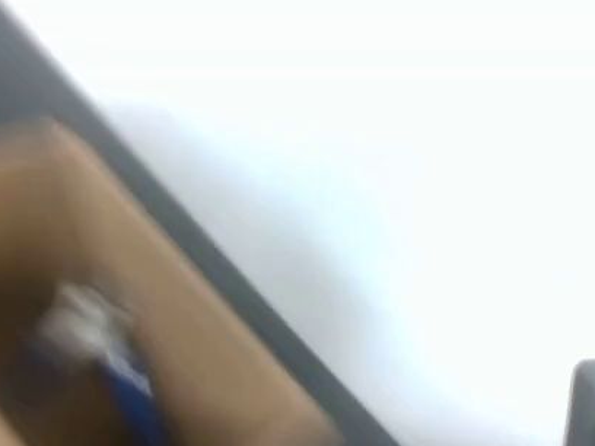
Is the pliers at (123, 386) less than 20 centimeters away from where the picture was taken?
nope
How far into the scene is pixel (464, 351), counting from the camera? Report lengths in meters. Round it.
about 0.44 meters
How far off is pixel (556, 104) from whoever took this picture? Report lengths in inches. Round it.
about 14 inches
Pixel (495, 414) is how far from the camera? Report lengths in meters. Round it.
about 0.44 meters
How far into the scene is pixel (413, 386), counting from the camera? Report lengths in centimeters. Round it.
about 47 centimeters
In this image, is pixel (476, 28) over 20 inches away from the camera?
nope
